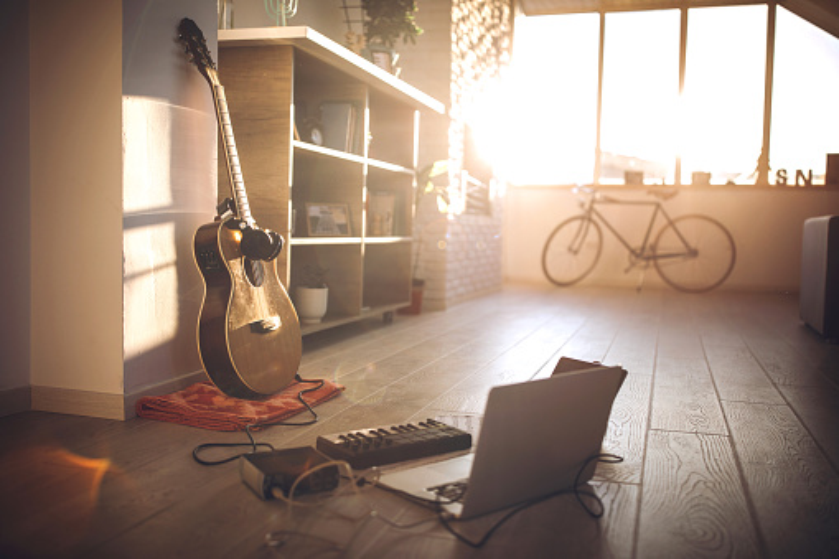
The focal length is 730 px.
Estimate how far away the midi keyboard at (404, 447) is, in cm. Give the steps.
Endpoints: (325, 455), (469, 433)
Actual size ≈ 30.2 cm
Size in the image = √((469 - 325)² + (455 - 433)²) = 146 px
Distance from the camera = focal length × actual size / size in the image = 730 × 30.2 / 146 = 151.0 cm
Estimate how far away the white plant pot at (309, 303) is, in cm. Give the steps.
Endpoints: (311, 287), (311, 324)
Actual size ≈ 15.2 cm
Size in the image = 324 - 287 = 37 px
Distance from the camera = focal length × actual size / size in the image = 730 × 15.2 / 37 = 299.9 cm
